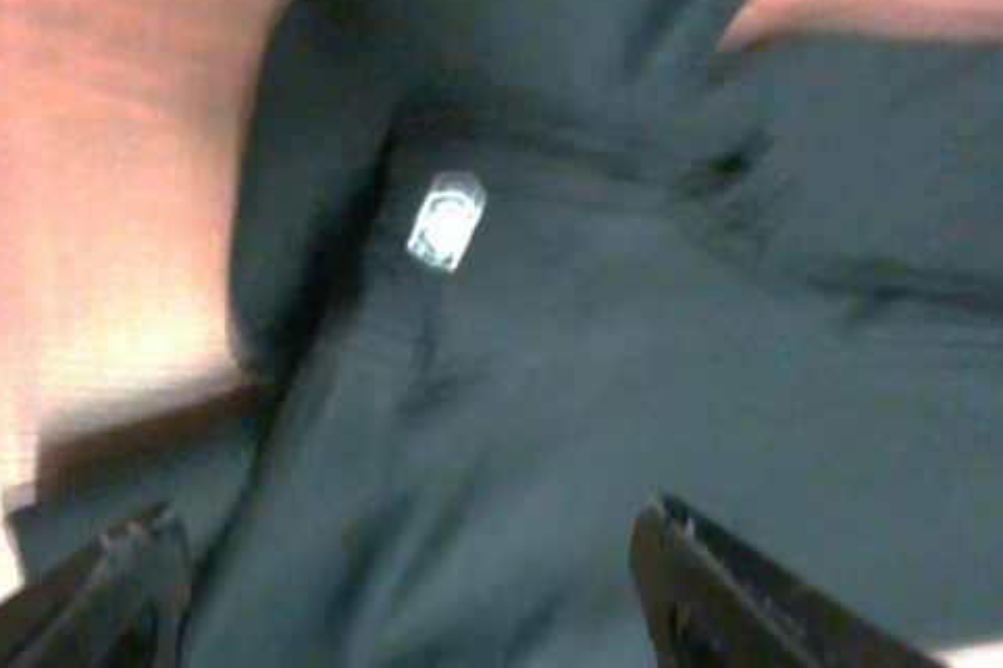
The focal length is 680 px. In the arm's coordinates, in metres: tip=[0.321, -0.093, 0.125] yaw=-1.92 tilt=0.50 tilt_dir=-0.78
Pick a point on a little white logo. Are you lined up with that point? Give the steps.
Little white logo: at (446, 221)
Spot straight below the gripper: (319, 388)
Error right in the image ≈ 0.044 m
Error up in the image ≈ 0.058 m
Image right, in the arm's axes = (cos(yaw), sin(yaw)) = (cos(-1.92), sin(-1.92)) = (-0.342, -0.940)
Image up, in the arm's axes = (-sin(yaw), cos(yaw)) = (0.940, -0.342)
Move = error right * image right + error up * image up = 0.044 * (-0.342, -0.940) + 0.058 * (0.940, -0.342) = (0.039, -0.061) m
New position = tip + move = (0.321, -0.093) + (0.039, -0.061) = (0.360, -0.154) m
Distance to move = sqrt(0.039^2 + (-0.061)^2) = 0.072 m
Lined up (within 0.02 m)? 0.072 >= 0.02, so no
